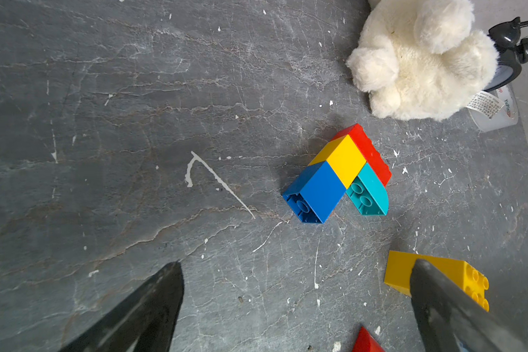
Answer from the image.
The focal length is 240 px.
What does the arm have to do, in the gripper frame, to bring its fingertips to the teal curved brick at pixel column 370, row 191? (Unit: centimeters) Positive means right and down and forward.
[7.0, 5.0, 11.8]
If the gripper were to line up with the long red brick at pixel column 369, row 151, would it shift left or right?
right
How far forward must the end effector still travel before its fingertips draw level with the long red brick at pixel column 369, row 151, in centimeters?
14.5
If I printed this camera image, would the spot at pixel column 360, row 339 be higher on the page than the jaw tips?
No.
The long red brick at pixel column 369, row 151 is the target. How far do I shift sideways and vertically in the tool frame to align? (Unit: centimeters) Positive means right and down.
[7.3, 2.4]
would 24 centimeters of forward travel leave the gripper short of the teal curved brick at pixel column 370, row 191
No.
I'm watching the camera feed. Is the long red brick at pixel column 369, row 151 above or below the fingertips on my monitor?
Above.
